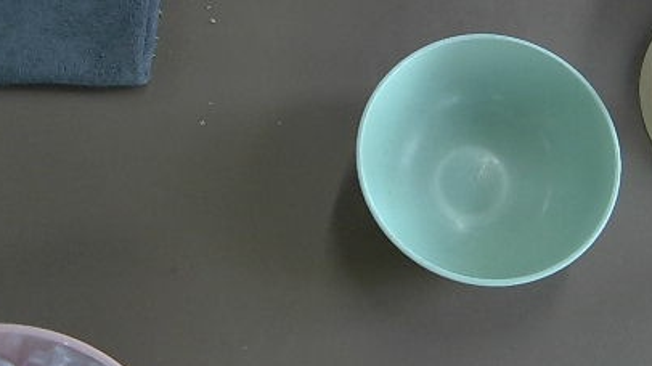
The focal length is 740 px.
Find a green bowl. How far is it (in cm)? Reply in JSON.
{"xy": [489, 158], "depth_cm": 42.7}
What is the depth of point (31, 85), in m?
0.458
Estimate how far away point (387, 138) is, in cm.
40.5
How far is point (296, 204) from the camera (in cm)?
43.1
